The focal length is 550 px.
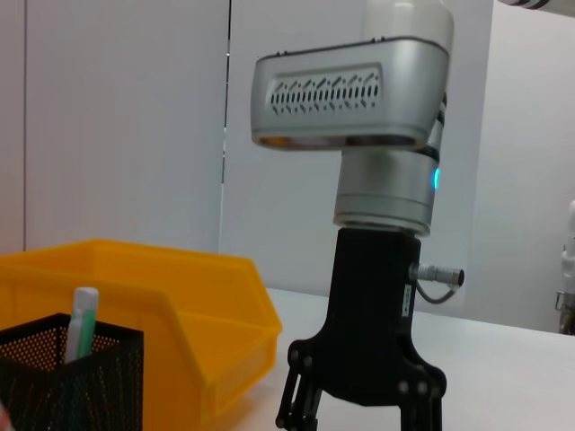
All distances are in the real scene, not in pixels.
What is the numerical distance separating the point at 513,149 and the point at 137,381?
222.3 centimetres

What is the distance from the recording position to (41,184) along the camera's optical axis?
0.563 meters

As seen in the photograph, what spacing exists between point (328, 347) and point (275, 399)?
228 mm

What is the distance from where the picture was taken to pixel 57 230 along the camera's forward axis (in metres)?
0.589

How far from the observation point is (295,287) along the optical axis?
87.3cm

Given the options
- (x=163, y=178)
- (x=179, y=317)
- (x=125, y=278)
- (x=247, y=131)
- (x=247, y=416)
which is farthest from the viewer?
(x=247, y=131)

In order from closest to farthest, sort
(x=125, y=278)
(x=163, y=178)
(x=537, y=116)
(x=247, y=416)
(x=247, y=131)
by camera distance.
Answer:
(x=247, y=416), (x=125, y=278), (x=163, y=178), (x=247, y=131), (x=537, y=116)

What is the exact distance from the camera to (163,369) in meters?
0.391

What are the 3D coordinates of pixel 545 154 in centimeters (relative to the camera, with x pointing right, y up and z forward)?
(106.3, 25.3, 222.4)

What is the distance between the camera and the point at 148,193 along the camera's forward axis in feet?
2.392

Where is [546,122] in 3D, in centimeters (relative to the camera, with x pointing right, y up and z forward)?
(106.1, 38.2, 221.3)

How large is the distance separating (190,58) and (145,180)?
0.655 feet

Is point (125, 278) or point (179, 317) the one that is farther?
point (125, 278)

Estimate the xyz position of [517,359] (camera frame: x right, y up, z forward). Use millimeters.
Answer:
(267, -162, 628)

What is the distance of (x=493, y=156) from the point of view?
2.282 meters

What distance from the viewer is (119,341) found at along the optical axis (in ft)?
1.101

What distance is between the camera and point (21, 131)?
534 millimetres

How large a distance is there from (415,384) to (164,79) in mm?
581

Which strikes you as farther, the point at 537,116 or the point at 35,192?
the point at 537,116

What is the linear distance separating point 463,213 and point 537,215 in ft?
5.455

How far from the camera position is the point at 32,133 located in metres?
0.547

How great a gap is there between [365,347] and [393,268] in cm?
4.3

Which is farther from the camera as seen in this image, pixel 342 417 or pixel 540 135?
pixel 540 135
